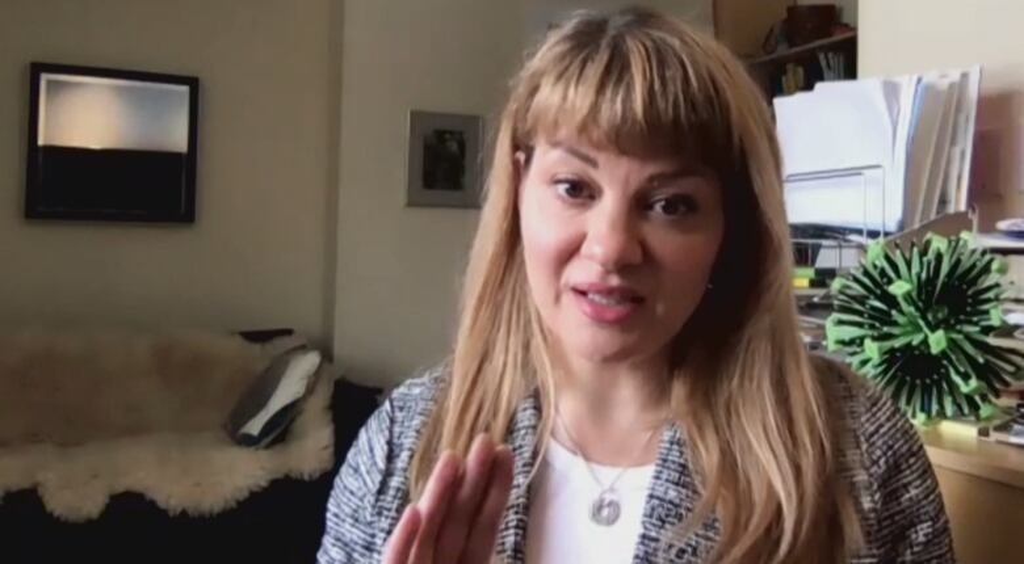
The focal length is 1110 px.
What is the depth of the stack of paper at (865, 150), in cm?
144.6
